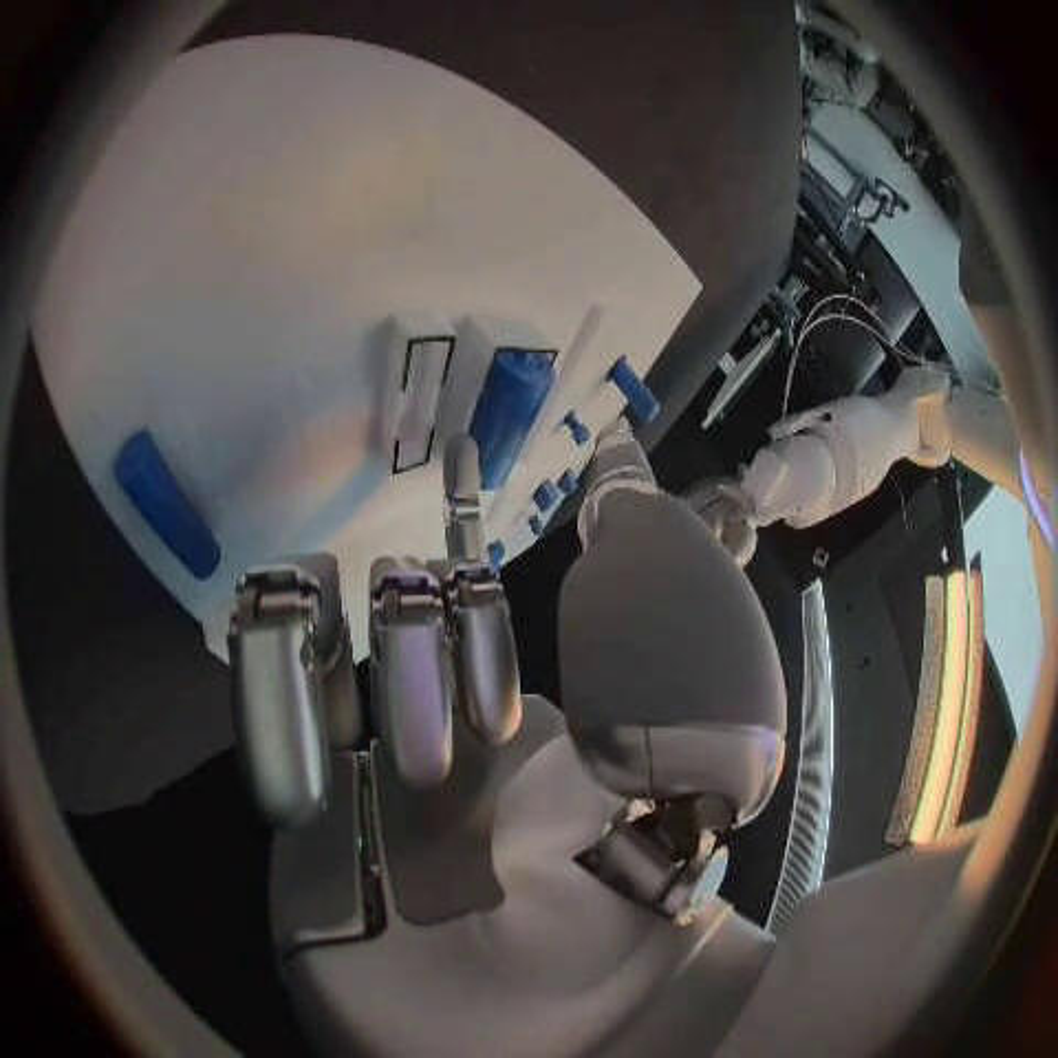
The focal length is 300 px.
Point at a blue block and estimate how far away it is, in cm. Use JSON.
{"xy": [514, 413], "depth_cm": 12.8}
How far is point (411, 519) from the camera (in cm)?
18.7
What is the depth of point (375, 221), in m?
0.063
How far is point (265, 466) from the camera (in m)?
0.087
